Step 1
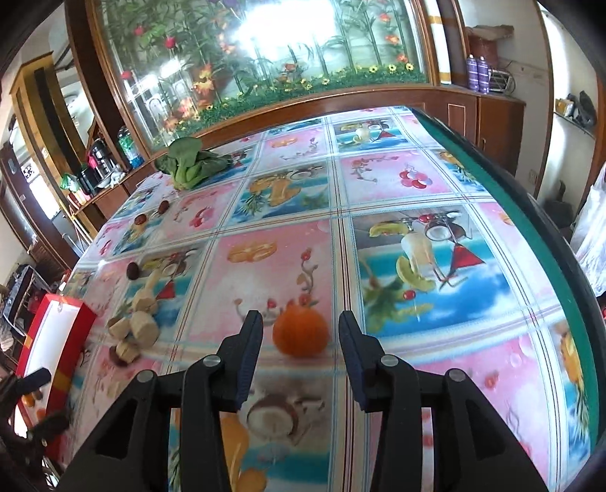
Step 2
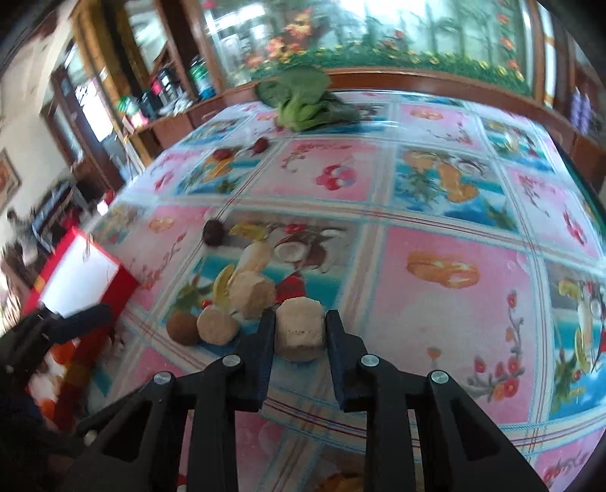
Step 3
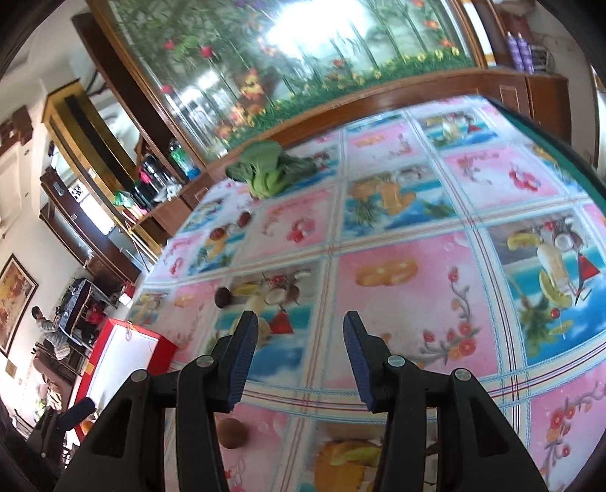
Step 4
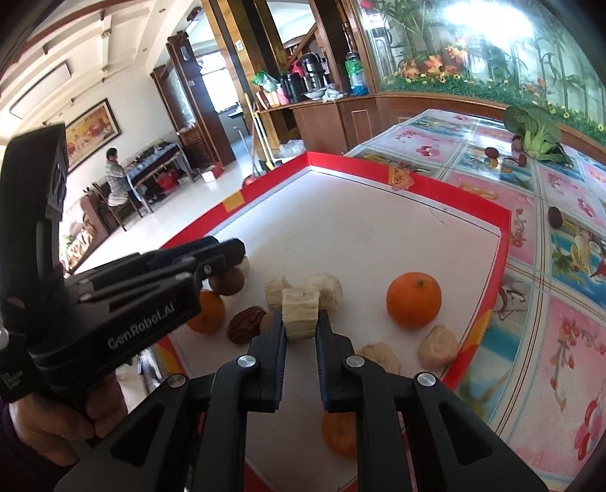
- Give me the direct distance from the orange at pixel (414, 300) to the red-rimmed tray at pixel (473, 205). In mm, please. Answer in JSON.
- {"value_mm": 131}
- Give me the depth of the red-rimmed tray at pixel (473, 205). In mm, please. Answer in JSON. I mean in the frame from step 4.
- {"value_mm": 165}
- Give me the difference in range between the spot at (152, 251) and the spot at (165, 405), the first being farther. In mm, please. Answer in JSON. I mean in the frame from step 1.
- {"value_mm": 235}
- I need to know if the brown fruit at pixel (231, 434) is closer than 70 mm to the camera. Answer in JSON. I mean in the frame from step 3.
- {"value": false}
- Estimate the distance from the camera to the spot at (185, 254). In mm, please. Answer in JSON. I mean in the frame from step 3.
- {"value_mm": 437}
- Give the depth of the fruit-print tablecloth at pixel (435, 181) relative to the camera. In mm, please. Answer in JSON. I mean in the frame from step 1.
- {"value_mm": 235}
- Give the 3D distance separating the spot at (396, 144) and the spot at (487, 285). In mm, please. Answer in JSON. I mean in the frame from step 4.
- {"value_mm": 298}
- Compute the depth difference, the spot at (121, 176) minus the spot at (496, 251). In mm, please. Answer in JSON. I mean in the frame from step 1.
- {"value_mm": 995}
